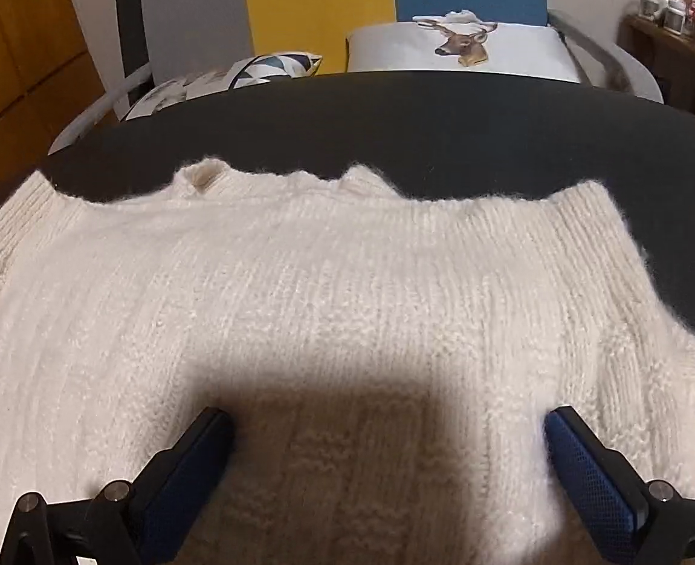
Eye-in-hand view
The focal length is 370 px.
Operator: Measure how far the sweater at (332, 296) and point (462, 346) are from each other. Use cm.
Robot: Somewhere around 4.6 centimeters.
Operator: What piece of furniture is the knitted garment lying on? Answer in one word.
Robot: Table
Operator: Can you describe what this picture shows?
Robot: A gripper with two fingers is over a cream knitted garment laid on a dark table, with cushions on a seat behind it.
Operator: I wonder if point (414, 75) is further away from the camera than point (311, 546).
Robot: yes
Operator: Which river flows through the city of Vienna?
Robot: The Danube
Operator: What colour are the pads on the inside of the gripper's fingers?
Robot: Dark blue
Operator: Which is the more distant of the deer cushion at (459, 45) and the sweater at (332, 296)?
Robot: The deer cushion is more distant.
